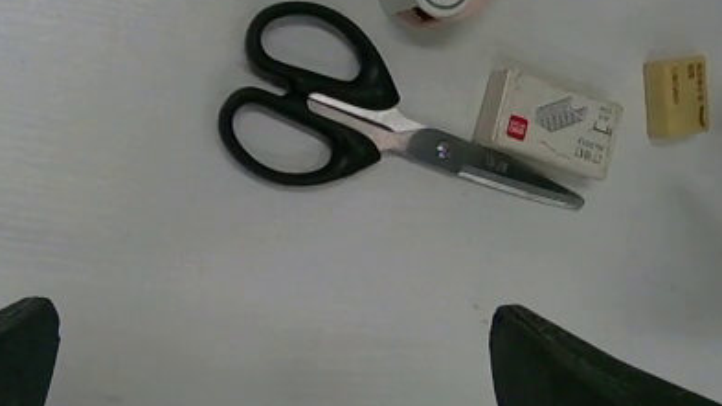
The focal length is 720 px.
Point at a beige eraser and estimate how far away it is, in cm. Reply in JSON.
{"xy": [676, 83], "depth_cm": 29.3}
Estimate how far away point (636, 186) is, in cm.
30.8
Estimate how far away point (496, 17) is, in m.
0.28
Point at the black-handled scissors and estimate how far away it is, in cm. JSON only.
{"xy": [353, 116], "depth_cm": 26.3}
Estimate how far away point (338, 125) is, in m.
0.26
